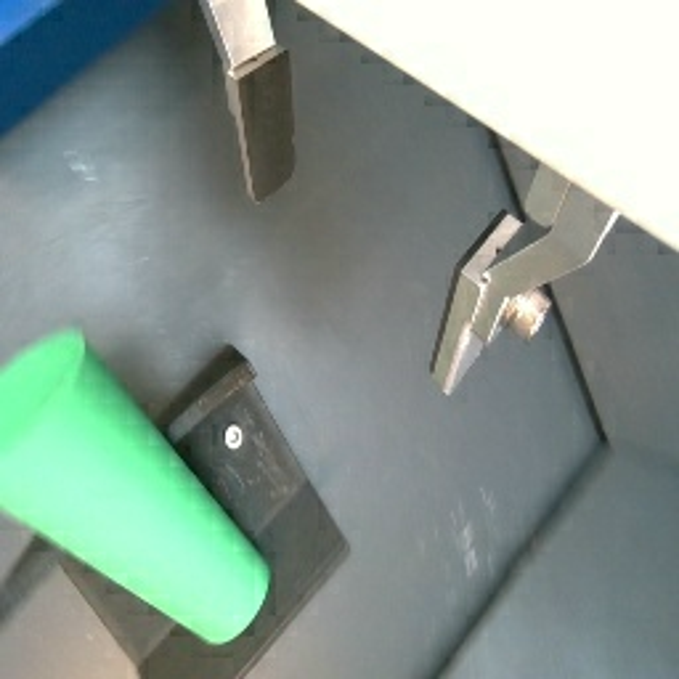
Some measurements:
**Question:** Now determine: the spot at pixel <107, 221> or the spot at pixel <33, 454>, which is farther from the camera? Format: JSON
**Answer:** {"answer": "spot at pixel <107, 221>"}

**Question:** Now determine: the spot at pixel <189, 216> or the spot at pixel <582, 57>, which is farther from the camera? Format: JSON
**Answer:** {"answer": "spot at pixel <189, 216>"}

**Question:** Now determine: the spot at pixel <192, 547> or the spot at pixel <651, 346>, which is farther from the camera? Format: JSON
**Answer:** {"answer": "spot at pixel <651, 346>"}

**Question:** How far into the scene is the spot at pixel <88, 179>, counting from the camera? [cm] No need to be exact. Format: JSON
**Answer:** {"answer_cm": 21}

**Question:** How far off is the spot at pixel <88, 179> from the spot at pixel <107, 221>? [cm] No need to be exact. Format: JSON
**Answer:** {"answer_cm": 2}

